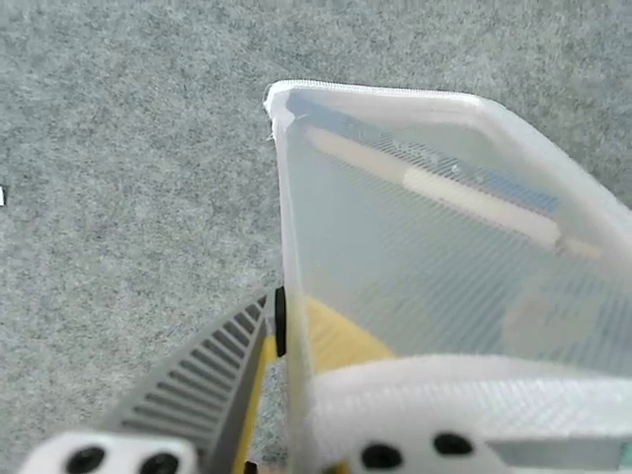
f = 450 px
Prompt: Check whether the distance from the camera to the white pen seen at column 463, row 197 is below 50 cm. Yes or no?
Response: Yes

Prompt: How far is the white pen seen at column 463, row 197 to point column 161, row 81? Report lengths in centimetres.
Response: That's roughly 17.5 cm.

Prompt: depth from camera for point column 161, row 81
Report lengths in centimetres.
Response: I'd estimate 24.0 cm.

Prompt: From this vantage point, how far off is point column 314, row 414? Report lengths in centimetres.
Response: I'd say 8.2 cm.

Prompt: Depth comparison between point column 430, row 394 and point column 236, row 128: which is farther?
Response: It's point column 236, row 128.

